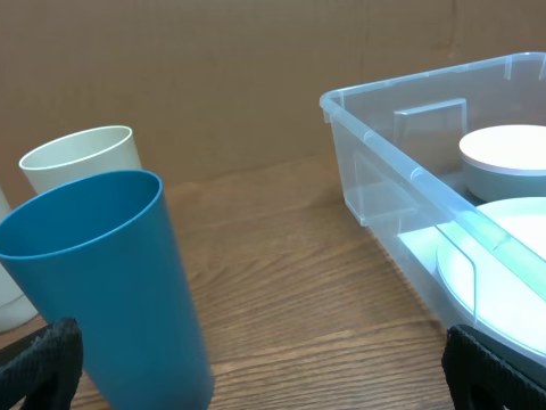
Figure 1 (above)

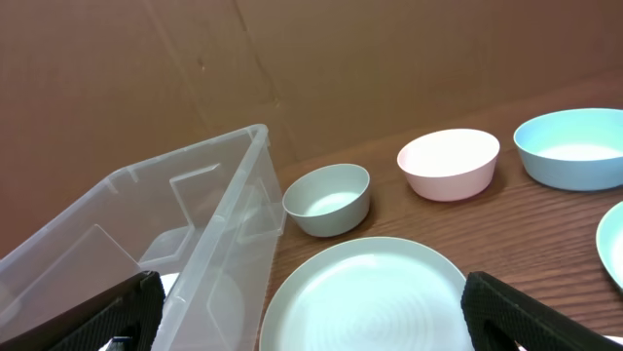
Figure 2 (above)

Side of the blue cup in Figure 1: left.
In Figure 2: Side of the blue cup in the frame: right.
